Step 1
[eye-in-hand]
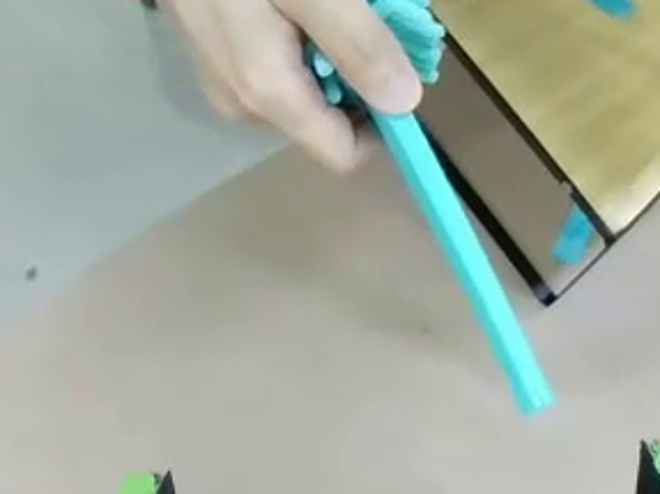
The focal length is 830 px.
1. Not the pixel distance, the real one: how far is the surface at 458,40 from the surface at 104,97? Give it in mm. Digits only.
1306
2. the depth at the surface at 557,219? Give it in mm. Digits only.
587
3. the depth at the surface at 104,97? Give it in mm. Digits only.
1629
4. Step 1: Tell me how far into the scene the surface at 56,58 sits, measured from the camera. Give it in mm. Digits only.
1661
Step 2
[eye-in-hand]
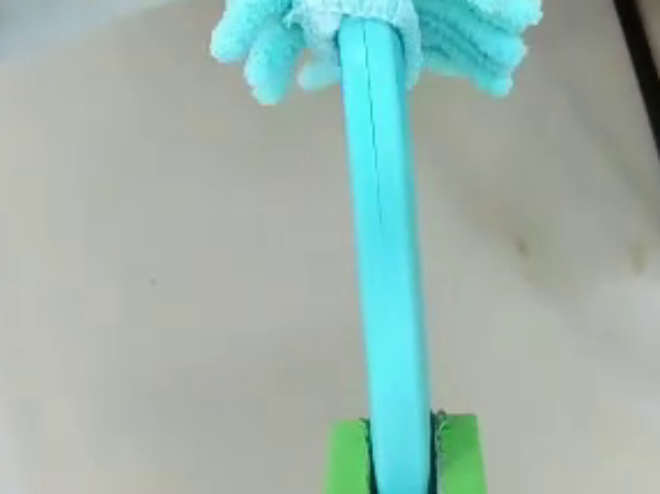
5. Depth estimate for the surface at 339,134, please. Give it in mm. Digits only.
418
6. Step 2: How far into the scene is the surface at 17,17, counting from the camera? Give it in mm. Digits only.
1484
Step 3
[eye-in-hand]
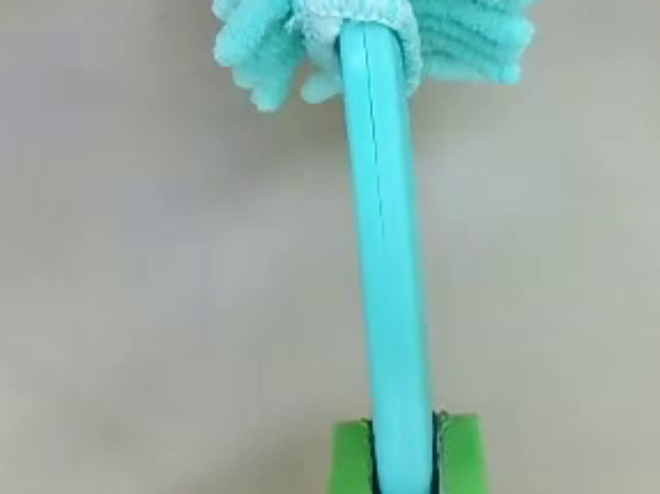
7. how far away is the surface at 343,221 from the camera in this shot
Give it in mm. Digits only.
276
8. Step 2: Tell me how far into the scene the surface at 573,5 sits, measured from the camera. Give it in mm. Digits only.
398
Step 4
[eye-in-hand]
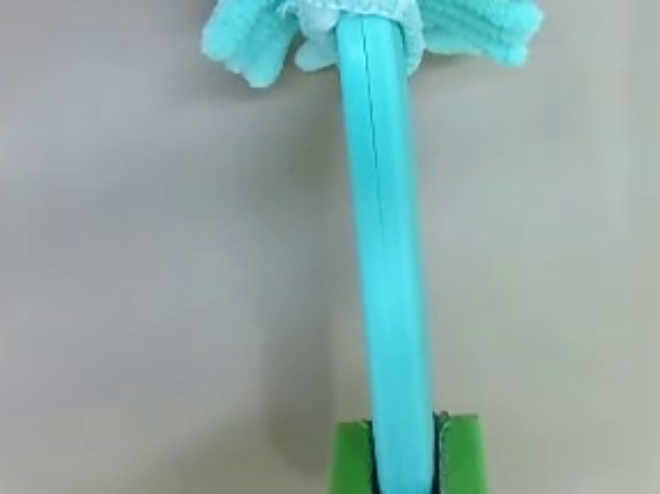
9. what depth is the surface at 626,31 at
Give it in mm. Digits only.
211
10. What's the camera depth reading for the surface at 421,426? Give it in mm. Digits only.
125
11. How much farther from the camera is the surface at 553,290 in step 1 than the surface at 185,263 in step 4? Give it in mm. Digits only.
367
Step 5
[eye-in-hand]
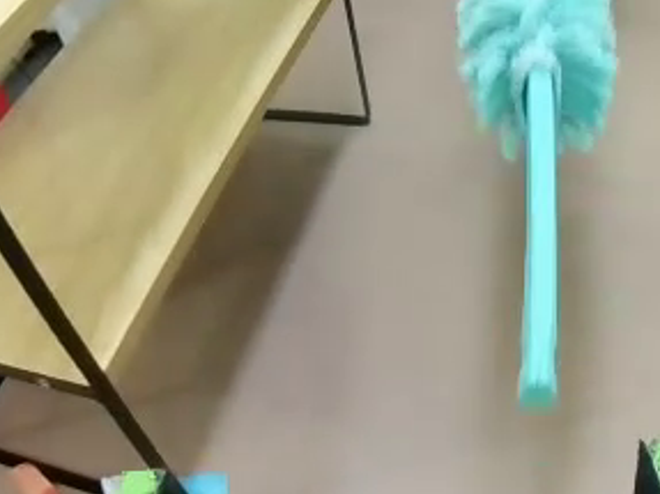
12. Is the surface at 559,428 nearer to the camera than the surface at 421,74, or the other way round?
surface at 559,428
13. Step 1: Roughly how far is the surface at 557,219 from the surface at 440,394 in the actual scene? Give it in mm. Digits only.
154
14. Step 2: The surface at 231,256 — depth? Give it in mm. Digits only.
426
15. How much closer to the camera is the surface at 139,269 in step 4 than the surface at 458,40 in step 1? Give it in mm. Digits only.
248
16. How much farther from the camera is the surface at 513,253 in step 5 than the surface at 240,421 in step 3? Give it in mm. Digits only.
356
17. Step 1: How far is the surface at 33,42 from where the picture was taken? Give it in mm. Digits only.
1674
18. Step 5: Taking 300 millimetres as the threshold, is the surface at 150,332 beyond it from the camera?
yes
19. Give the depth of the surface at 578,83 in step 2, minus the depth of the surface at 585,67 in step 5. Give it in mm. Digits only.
76
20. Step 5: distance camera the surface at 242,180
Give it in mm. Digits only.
742
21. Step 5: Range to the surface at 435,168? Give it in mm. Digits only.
707
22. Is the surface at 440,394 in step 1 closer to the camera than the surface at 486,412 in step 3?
no
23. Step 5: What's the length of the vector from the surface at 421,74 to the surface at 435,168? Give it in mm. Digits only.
139
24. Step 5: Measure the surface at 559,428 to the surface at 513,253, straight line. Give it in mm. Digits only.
156
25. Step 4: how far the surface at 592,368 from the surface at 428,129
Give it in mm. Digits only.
78
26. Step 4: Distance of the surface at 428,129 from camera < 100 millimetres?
no
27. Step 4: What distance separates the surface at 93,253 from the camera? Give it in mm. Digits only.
201
